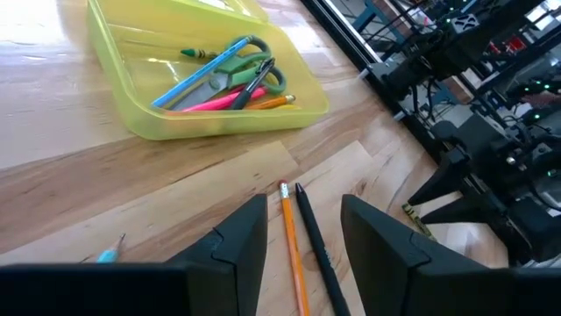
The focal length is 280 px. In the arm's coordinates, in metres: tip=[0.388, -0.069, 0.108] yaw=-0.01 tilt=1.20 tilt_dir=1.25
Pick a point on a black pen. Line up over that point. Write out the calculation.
Black pen: pixel (240, 101)
Where the gripper would land: (191, 286)
Offset right in the picture ≈ 0.002 m
Offset up in the picture ≈ 0.165 m
Picture right, in the arm's axes = (cos(yaw), sin(yaw)) = (cos(-0.01), sin(-0.01)) = (1.000, -0.010)
Picture up, in the arm's axes = (-sin(yaw), cos(yaw)) = (0.010, 1.000)
Move = offset right * picture right + offset up * picture up = 0.002 * (1.000, -0.010) + 0.165 * (0.010, 1.000) = (0.004, 0.165) m
Goal = tip + move = (0.388, -0.069) + (0.004, 0.165) = (0.392, 0.096) m
Length of the move = sqrt(0.004^2 + 0.165^2) = 0.165 m
Lined up already (within 0.02 m)? 0.165 >= 0.02, so no
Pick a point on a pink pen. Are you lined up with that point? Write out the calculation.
Pink pen: pixel (221, 104)
Where the gripper would land: (191, 286)
Offset right in the picture ≈ -0.014 m (measured parallel to the ground, though from here the point appears right of the landing spot)
Offset up in the picture ≈ 0.154 m
Picture right, in the arm's axes = (cos(yaw), sin(yaw)) = (cos(-0.01), sin(-0.01)) = (1.000, -0.010)
Picture up, in the arm's axes = (-sin(yaw), cos(yaw)) = (0.010, 1.000)
Move = offset right * picture right + offset up * picture up = -0.014 * (1.000, -0.010) + 0.154 * (0.010, 1.000) = (-0.012, 0.154) m
Goal = tip + move = (0.388, -0.069) + (-0.012, 0.154) = (0.376, 0.085) m
Length of the move = sqrt((-0.012)^2 + 0.154^2) = 0.154 m
Lined up (within 0.02 m)? 0.154 >= 0.02, so no
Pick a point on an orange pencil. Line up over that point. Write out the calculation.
Orange pencil: pixel (285, 197)
Where the gripper would land: (191, 286)
Offset right in the picture ≈ 0.066 m
Offset up in the picture ≈ 0.088 m
Picture right, in the arm's axes = (cos(yaw), sin(yaw)) = (cos(-0.01), sin(-0.01)) = (1.000, -0.010)
Picture up, in the arm's axes = (-sin(yaw), cos(yaw)) = (0.010, 1.000)
Move = offset right * picture right + offset up * picture up = 0.066 * (1.000, -0.010) + 0.088 * (0.010, 1.000) = (0.067, 0.087) m
Goal = tip + move = (0.388, -0.069) + (0.067, 0.087) = (0.455, 0.018) m
Length of the move = sqrt(0.067^2 + 0.087^2) = 0.110 m
Lined up already (within 0.02 m)? 0.110 >= 0.02, so no
